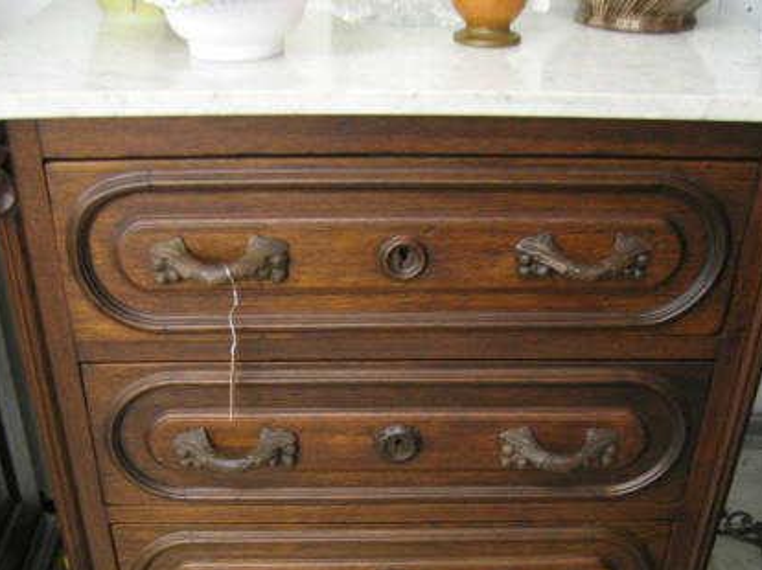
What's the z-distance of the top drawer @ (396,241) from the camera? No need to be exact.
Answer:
1.4 meters
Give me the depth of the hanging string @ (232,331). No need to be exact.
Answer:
1.4 meters
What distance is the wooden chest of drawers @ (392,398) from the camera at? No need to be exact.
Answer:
1.5 meters
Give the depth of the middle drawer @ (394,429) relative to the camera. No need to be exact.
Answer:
1.5 meters
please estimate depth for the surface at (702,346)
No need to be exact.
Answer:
1.5 meters
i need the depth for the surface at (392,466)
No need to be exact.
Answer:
1.6 meters
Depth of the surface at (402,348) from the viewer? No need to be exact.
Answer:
1.5 meters
